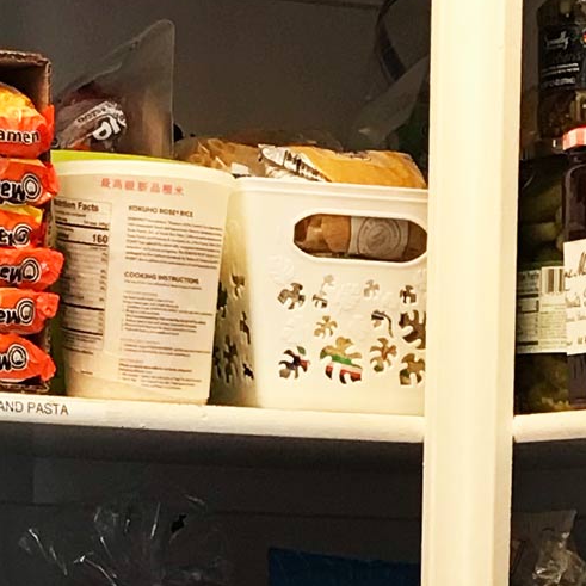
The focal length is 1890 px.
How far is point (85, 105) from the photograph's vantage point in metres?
1.58

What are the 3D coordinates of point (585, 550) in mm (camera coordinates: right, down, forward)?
(287, 253, 1863)

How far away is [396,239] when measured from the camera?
61.1 inches

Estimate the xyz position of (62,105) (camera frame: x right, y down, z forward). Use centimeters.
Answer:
(-19, -16, 160)

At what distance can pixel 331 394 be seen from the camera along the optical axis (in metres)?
1.51

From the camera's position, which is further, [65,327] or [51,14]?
[51,14]

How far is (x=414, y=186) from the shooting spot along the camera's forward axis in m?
1.59

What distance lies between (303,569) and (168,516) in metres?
0.14

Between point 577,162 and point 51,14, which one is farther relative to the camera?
point 51,14

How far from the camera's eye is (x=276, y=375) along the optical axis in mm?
1504

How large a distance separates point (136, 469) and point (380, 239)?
0.54 metres

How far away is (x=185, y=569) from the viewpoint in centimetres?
175

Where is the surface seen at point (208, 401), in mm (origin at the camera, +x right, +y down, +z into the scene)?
(-70, 90, 1559)

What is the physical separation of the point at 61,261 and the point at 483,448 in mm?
353

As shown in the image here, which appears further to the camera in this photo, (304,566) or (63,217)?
(304,566)

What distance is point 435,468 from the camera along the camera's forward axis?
147 cm

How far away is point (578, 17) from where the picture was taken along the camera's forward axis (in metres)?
1.51

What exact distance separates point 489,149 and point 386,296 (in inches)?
5.9

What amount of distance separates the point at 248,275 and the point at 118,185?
13 centimetres

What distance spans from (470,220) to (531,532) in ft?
0.94

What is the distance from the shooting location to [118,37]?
1.99 metres
